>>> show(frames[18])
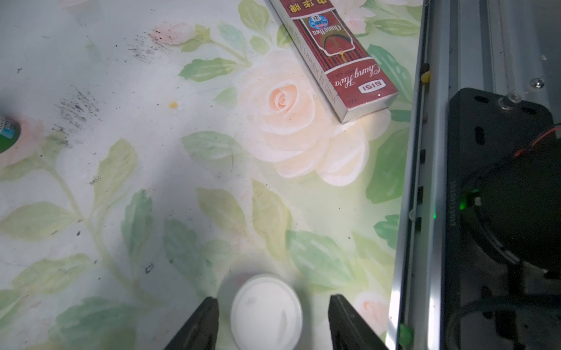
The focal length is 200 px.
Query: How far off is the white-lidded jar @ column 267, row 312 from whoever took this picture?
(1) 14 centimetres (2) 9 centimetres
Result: (2) 9 centimetres
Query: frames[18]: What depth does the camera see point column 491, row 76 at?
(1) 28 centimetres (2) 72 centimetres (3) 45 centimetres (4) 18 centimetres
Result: (4) 18 centimetres
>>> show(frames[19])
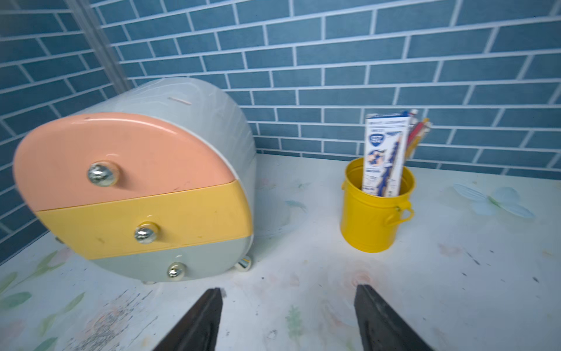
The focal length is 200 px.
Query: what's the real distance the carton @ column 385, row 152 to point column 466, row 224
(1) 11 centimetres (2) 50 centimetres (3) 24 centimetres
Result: (3) 24 centimetres
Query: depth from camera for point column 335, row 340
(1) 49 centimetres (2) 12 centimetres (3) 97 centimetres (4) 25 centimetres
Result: (4) 25 centimetres
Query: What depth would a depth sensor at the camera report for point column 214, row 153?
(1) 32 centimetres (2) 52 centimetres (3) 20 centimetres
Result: (3) 20 centimetres
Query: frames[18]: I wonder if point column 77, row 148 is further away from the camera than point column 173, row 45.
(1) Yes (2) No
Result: (2) No
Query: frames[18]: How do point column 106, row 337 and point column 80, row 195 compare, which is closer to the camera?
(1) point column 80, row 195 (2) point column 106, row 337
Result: (2) point column 106, row 337
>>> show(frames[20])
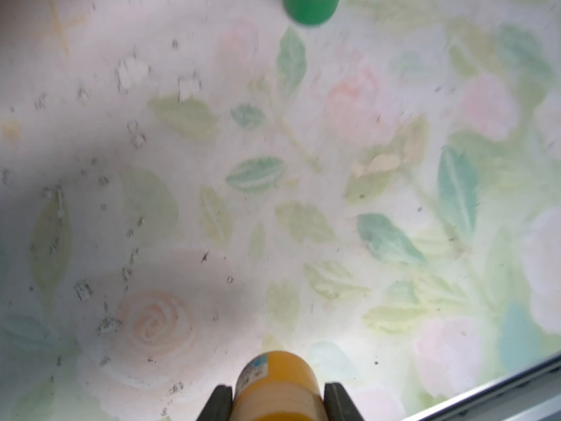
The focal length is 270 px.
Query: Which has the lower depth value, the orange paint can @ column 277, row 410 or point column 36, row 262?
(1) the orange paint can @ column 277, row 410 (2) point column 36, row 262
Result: (1) the orange paint can @ column 277, row 410
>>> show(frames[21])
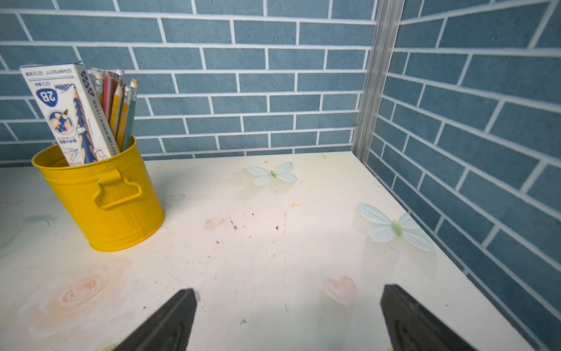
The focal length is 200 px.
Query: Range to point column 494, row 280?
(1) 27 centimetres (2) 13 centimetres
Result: (1) 27 centimetres
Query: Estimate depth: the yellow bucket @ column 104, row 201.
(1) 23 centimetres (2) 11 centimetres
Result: (1) 23 centimetres
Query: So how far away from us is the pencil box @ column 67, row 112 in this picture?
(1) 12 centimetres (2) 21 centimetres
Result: (2) 21 centimetres
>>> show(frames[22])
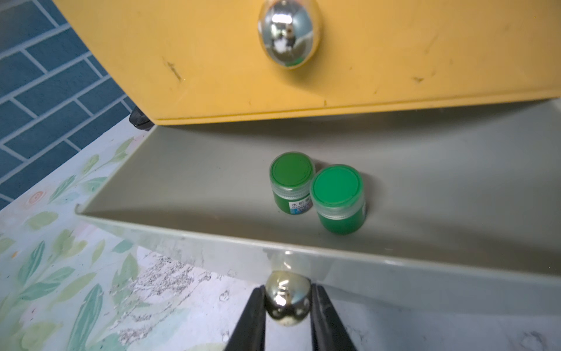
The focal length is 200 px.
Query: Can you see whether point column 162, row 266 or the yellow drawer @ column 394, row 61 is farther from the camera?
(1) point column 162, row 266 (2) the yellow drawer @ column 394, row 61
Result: (1) point column 162, row 266
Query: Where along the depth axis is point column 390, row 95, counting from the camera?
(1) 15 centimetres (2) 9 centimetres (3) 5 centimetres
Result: (2) 9 centimetres
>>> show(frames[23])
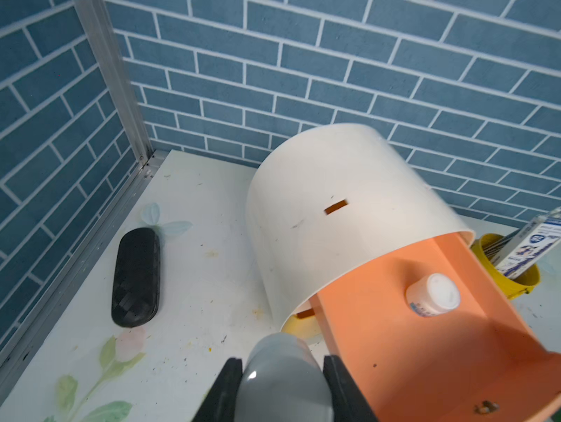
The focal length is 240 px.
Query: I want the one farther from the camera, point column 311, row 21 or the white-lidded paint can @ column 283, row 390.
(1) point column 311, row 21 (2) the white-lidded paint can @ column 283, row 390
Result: (1) point column 311, row 21
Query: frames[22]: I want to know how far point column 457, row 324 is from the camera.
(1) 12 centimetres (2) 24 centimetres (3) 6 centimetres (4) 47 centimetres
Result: (1) 12 centimetres
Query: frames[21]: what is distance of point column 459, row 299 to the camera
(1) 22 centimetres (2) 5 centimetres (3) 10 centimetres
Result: (1) 22 centimetres
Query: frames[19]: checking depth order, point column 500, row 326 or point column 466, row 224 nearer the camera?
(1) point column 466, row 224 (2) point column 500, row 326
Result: (2) point column 500, row 326
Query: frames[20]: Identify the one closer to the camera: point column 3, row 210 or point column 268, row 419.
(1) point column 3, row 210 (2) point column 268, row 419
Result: (2) point column 268, row 419
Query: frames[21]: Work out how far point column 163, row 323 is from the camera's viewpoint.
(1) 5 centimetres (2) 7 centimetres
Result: (2) 7 centimetres
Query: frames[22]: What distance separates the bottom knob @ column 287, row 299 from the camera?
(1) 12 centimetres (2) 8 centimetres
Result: (2) 8 centimetres
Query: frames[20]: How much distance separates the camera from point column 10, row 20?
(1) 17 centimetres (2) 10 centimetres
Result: (1) 17 centimetres
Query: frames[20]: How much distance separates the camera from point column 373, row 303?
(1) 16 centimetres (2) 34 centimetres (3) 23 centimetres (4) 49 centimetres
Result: (1) 16 centimetres
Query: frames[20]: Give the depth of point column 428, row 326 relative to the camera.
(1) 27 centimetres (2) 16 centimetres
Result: (2) 16 centimetres
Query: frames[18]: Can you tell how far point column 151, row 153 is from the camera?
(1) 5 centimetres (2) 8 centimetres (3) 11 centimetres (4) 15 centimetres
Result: (4) 15 centimetres
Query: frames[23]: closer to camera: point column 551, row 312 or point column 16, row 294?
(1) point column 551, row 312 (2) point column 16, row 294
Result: (2) point column 16, row 294
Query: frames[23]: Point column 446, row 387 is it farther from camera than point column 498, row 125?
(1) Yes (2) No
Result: (2) No
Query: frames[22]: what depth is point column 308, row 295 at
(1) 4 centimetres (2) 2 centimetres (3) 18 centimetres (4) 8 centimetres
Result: (4) 8 centimetres
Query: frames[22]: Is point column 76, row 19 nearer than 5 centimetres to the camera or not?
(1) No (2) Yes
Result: (1) No
